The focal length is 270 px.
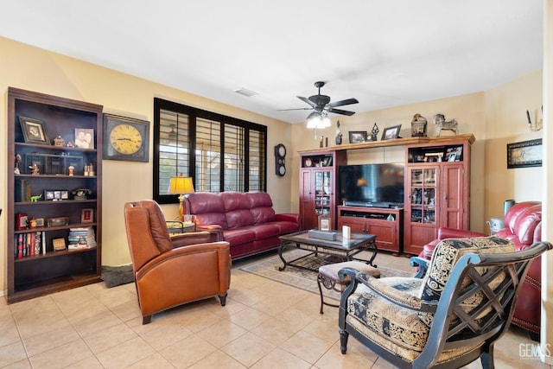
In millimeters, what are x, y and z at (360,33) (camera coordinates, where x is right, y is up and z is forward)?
(876, 1572, 2777)

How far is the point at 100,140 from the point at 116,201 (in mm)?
922

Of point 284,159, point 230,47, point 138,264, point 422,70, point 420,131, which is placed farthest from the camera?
point 284,159

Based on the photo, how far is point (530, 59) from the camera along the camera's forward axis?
10.8 feet

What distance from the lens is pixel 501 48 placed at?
3.06 meters

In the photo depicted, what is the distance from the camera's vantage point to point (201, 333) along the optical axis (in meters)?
2.23

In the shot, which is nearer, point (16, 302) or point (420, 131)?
point (16, 302)

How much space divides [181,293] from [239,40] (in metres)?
2.69

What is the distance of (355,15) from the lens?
248cm

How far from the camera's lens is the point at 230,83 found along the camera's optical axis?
419 cm

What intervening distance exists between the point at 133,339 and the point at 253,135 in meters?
4.54

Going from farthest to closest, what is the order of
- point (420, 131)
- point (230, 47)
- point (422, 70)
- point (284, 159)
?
point (284, 159) > point (420, 131) > point (422, 70) > point (230, 47)

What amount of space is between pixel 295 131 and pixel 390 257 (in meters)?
3.72

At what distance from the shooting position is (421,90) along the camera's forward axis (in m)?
4.40

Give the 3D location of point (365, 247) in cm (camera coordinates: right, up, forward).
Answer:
(128, -91, 383)

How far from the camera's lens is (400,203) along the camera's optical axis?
4.89m

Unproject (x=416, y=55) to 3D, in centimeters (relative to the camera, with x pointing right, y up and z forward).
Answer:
(169, 156, 324)

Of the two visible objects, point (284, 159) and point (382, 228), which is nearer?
point (382, 228)

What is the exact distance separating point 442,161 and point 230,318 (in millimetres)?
4132

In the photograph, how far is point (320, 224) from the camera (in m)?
3.98

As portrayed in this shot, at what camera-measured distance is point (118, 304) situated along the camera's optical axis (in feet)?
8.95

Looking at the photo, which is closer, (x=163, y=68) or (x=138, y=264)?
(x=138, y=264)

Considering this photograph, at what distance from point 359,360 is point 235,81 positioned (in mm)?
3812
